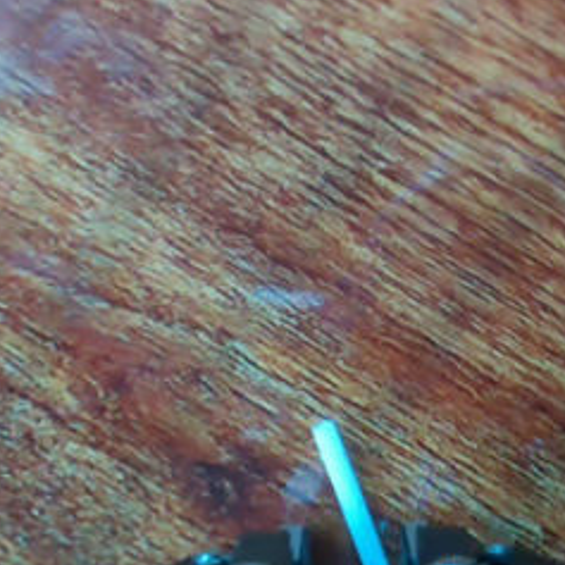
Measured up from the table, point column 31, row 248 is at 0.00 meters.
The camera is 0.25 meters above the table.
